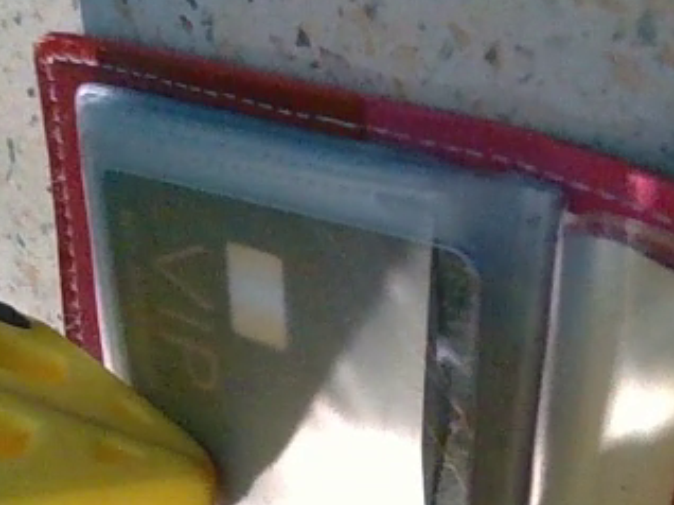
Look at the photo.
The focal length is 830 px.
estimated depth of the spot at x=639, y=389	0.072 m
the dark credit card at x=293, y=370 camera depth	0.093 m
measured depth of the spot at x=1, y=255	0.164 m
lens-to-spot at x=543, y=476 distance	0.081 m
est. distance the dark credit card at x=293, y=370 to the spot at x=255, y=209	0.018 m
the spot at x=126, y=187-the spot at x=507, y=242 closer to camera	the spot at x=507, y=242
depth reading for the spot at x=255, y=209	0.091 m
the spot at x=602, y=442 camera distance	0.075 m
